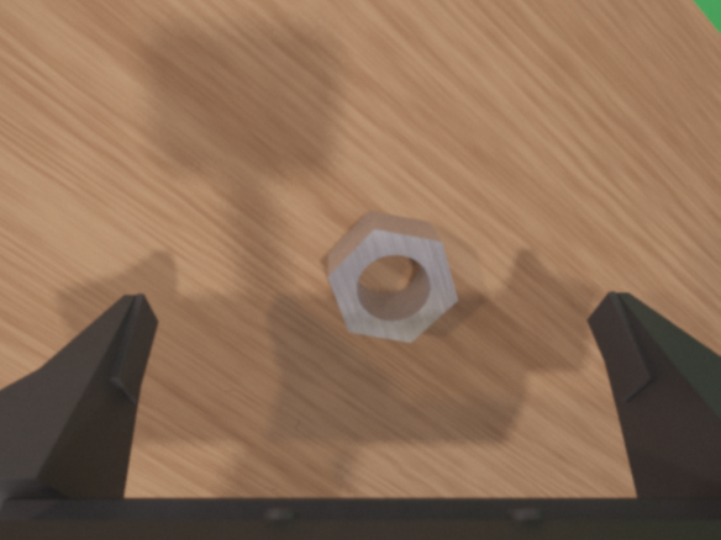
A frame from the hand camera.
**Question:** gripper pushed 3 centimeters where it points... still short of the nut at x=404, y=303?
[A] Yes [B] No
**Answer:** B

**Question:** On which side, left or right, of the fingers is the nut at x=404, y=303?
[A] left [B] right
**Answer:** B

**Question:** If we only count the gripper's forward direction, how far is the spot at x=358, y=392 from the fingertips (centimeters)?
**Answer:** 0.7 centimeters

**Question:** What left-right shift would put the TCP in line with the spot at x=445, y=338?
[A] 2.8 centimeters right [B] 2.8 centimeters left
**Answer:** A

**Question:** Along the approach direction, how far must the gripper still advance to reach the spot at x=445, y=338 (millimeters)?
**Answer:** 17 millimeters

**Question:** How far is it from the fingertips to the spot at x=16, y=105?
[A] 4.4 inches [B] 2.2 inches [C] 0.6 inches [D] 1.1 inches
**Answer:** A

